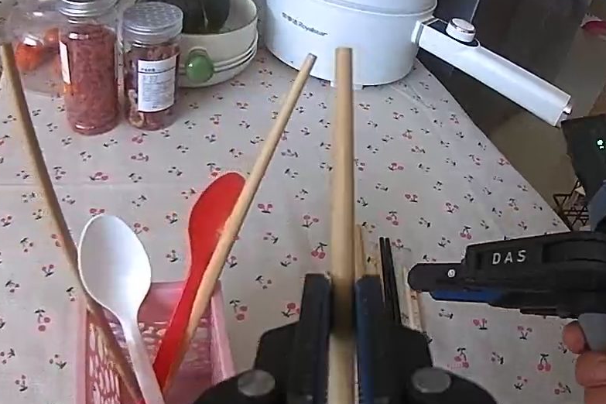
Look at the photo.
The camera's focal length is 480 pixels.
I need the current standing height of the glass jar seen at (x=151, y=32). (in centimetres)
11.7
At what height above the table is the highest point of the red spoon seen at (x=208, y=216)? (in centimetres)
14.5
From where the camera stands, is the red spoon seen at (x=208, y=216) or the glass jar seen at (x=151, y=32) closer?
red spoon
